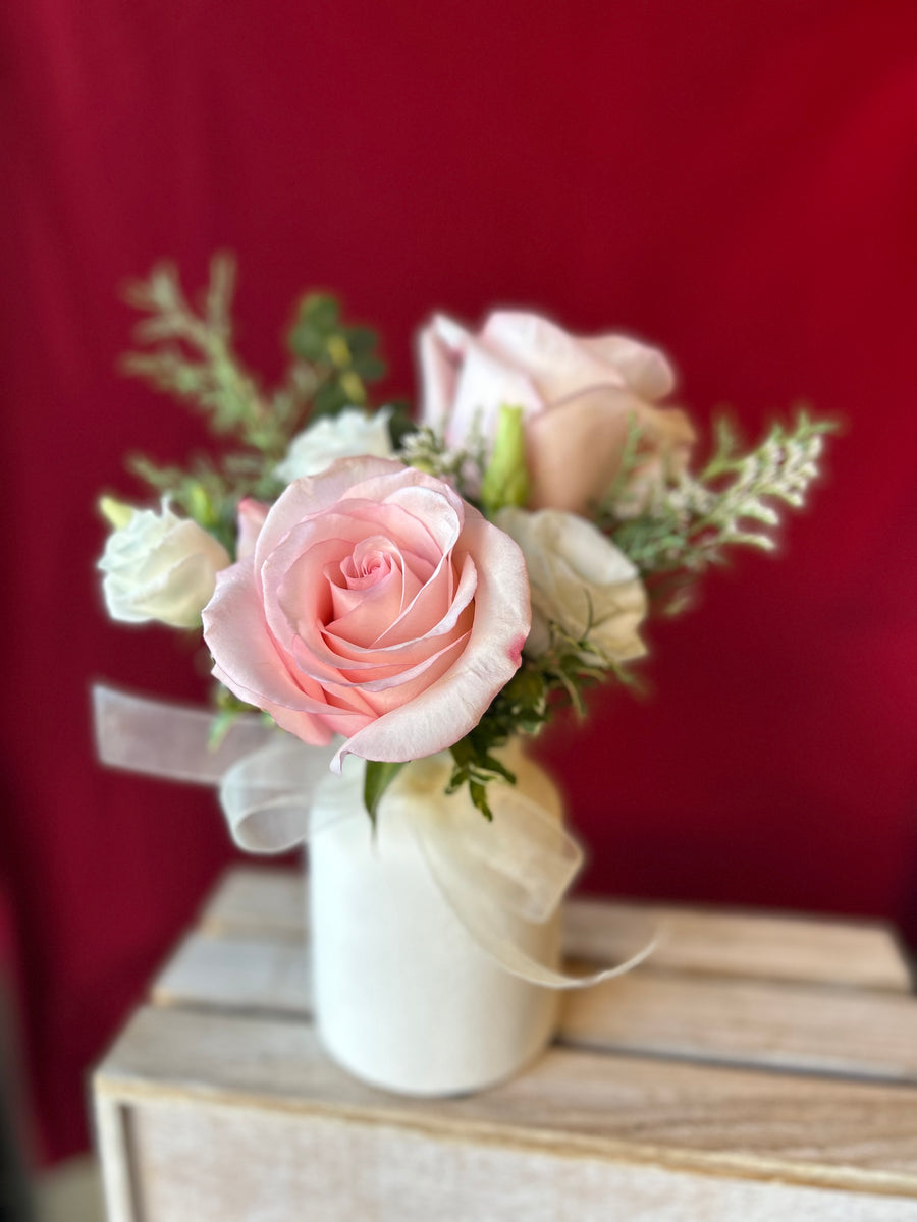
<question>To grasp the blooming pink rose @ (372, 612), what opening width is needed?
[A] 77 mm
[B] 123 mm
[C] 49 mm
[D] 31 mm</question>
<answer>A</answer>
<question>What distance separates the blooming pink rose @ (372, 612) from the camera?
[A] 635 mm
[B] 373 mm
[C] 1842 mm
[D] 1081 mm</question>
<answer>B</answer>
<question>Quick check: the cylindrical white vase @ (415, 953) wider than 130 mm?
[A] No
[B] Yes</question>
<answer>A</answer>
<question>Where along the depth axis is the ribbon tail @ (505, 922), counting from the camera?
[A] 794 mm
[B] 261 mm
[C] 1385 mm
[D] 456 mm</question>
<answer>D</answer>
